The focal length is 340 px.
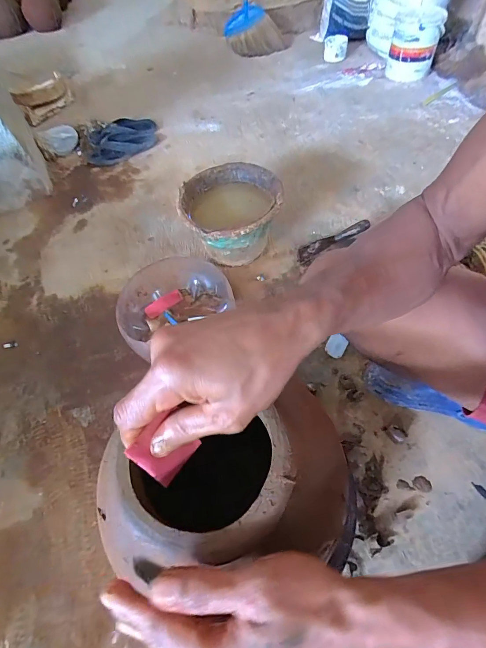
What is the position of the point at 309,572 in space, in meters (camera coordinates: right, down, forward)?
(0.042, 0.158, 0.216)

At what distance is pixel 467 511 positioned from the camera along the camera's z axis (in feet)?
1.84

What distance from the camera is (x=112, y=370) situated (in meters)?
0.76

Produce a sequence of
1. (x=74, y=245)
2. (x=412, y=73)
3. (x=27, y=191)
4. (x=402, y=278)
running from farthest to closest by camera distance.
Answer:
(x=412, y=73) → (x=27, y=191) → (x=74, y=245) → (x=402, y=278)

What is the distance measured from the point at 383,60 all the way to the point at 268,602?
1797 mm

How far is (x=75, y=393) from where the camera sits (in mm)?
738

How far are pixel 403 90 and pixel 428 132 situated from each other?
26.6cm

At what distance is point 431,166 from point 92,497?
122.7cm

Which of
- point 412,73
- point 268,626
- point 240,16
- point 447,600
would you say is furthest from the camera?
point 240,16

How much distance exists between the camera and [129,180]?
115.0cm

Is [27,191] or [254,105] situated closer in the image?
[27,191]

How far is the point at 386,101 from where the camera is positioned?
1.24 meters

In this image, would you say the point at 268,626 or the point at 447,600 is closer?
the point at 268,626

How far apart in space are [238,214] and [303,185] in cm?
26.5

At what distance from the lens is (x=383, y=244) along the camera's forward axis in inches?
12.68

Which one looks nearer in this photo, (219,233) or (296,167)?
(219,233)

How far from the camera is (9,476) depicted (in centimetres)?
64.8

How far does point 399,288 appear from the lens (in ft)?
0.99

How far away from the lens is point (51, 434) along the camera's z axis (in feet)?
2.27

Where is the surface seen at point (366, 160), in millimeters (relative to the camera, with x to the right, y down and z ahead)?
(394, -518, 1081)

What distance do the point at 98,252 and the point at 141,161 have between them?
44.7 cm

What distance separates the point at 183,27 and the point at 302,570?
247.8cm

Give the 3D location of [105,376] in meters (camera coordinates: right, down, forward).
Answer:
(-0.305, 0.117, 0.754)
